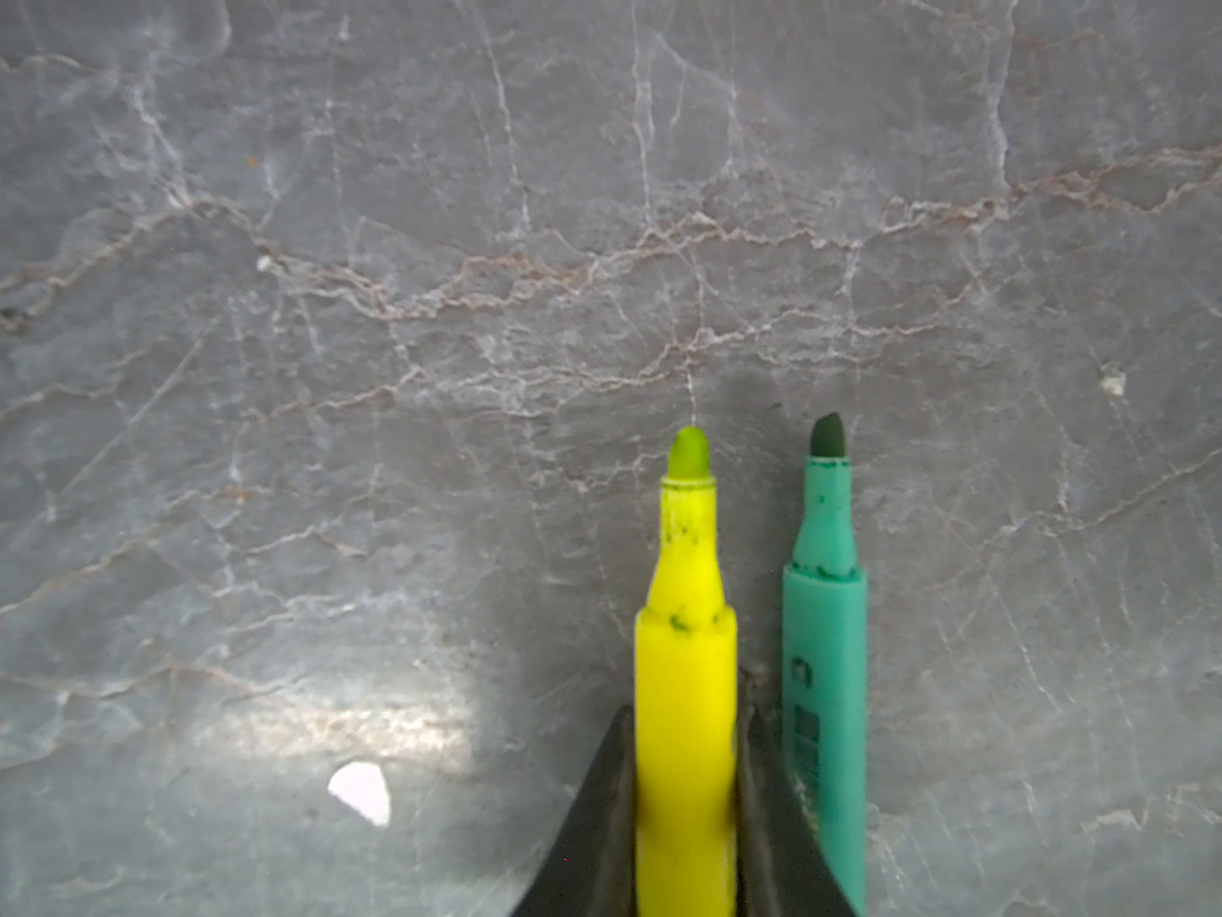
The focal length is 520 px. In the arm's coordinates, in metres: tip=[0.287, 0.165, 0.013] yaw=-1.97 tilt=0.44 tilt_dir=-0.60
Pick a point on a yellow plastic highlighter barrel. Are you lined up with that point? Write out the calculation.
Yellow plastic highlighter barrel: pixel (686, 651)
Spot straight below the gripper: (679, 736)
Error right in the image ≈ 0.000 m
Error up in the image ≈ 0.024 m
Image right, in the arm's axes = (cos(yaw), sin(yaw)) = (cos(-1.97), sin(-1.97)) = (-0.389, -0.921)
Image up, in the arm's axes = (-sin(yaw), cos(yaw)) = (0.921, -0.389)
Move = error right × image right + error up × image up = 0.000 × (-0.389, -0.921) + 0.024 × (0.921, -0.389) = (0.022, -0.009) m
Target = tip + move = (0.287, 0.165) + (0.022, -0.009) = (0.309, 0.156) m
Distance to move = √(0.022² + (-0.009)²) = 0.024 m
Lined up (within 0.02 m)? 0.024 ≥ 0.02, so no
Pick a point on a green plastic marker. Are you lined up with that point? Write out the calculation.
Green plastic marker: pixel (824, 636)
Spot straight below the gripper: (679, 736)
Error right in the image ≈ 0.024 m
Error up in the image ≈ 0.020 m
Image right, in the arm's axes = (cos(yaw), sin(yaw)) = (cos(-1.97), sin(-1.97)) = (-0.389, -0.921)
Image up, in the arm's axes = (-sin(yaw), cos(yaw)) = (0.921, -0.389)
Move = error right × image right + error up × image up = 0.024 × (-0.389, -0.921) + 0.020 × (0.921, -0.389) = (0.009, -0.030) m
Target = tip + move = (0.287, 0.165) + (0.009, -0.030) = (0.296, 0.135) m
Distance to move = √(0.009² + (-0.030)²) = 0.031 m
Lined up (within 0.02 m)? 0.031 ≥ 0.02, so no
